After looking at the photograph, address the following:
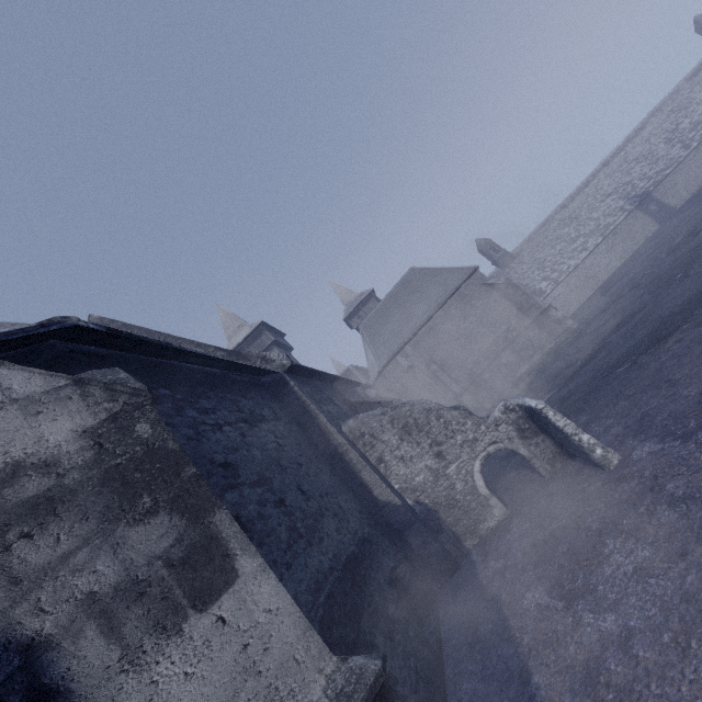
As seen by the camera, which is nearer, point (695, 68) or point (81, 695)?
point (81, 695)

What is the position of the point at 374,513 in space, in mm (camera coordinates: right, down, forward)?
(625, 4314, 9297)

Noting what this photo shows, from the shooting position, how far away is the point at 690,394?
22.0 ft

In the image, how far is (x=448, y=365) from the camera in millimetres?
25344

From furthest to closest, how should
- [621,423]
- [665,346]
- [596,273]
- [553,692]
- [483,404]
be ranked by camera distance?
1. [596,273]
2. [483,404]
3. [665,346]
4. [621,423]
5. [553,692]

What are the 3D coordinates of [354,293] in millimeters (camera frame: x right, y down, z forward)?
(407, -6101, 37188)

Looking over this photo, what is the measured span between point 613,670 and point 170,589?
463 centimetres

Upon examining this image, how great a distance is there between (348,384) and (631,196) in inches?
1436

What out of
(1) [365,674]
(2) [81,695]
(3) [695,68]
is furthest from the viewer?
(3) [695,68]

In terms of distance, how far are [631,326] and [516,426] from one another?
860 centimetres

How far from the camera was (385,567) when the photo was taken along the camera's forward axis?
730 cm

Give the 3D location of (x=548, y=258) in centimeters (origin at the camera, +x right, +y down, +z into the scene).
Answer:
(2080, -974, 3688)

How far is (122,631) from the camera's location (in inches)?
76.7

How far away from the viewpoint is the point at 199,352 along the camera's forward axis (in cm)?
684

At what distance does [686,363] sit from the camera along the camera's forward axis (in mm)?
7816

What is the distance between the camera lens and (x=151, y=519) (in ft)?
7.68

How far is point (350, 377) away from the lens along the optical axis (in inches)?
1375

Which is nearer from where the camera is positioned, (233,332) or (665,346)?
(665,346)

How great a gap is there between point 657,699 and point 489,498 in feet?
19.7

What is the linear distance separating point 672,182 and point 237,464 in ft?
151

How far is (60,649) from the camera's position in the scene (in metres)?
1.82

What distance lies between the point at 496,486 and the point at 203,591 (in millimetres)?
11160

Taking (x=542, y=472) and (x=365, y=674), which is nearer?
(x=365, y=674)
